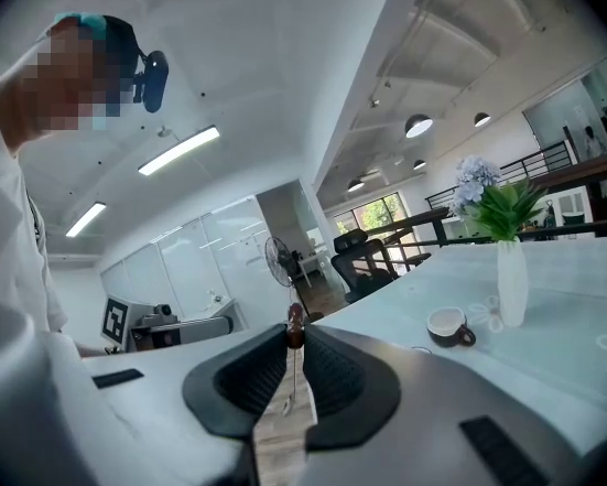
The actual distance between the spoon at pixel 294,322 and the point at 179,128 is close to 341 centimeters.
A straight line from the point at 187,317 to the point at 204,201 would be 220 centimeters long.
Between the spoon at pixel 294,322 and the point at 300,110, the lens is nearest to the spoon at pixel 294,322.
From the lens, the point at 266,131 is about 295 centimeters away.
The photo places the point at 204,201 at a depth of 278 centimeters.
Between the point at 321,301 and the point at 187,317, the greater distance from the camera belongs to the point at 321,301.
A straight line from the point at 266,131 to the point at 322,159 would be 162 centimeters long.
